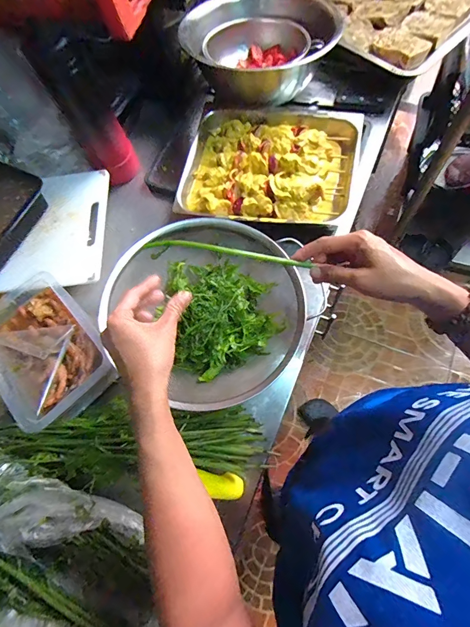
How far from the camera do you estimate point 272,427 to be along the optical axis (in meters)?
0.484

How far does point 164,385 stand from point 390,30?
75.4cm

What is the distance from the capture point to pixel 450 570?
17.5 centimetres

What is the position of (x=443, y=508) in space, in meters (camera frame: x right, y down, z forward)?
(0.118, 0.111, 0.199)

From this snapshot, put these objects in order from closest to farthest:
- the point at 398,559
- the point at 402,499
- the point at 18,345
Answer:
1. the point at 398,559
2. the point at 402,499
3. the point at 18,345

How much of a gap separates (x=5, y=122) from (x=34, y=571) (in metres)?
0.653

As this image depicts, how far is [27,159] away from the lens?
59.5 centimetres

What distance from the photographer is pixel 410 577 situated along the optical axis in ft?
0.598

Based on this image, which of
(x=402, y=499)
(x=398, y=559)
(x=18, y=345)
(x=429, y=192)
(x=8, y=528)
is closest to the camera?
(x=398, y=559)

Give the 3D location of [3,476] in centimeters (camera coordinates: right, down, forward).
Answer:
(-27.4, 19.3, 41.6)

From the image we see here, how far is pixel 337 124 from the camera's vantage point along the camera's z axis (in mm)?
590

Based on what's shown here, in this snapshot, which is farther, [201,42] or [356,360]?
[356,360]

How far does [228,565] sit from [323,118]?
64.0 cm

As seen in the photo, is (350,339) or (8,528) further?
(350,339)

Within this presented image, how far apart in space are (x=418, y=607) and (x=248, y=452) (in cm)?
28.3

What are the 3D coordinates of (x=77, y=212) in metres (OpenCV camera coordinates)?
(-0.261, -0.168, 0.581)

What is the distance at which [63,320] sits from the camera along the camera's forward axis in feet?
1.606

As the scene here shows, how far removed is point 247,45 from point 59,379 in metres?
0.697

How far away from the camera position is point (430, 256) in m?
1.311

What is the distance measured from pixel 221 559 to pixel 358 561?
14.2 cm

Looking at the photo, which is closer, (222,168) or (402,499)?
(402,499)

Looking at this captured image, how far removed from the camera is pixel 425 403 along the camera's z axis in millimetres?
279

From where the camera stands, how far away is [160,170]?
642 millimetres
